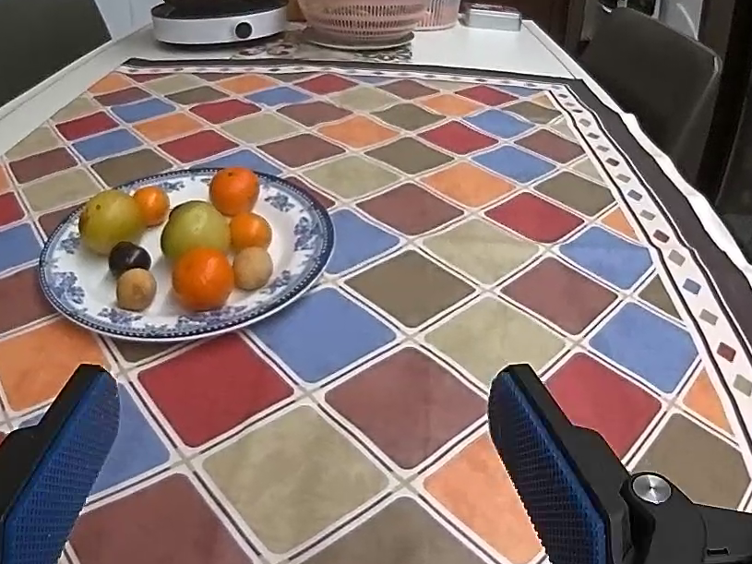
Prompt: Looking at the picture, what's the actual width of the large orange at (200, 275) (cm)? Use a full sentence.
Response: Edge to edge, the large orange at (200, 275) spans 3.8 cm.

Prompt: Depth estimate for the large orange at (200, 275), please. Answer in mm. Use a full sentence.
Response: From where the picture was taken, the large orange at (200, 275) is about 343 mm away.

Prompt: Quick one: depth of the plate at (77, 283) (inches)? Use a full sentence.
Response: From the lens, the plate at (77, 283) is about 14.7 in away.

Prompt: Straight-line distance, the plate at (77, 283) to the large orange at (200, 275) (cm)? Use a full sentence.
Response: The actual distance between the plate at (77, 283) and the large orange at (200, 275) is close to 10.1 cm.

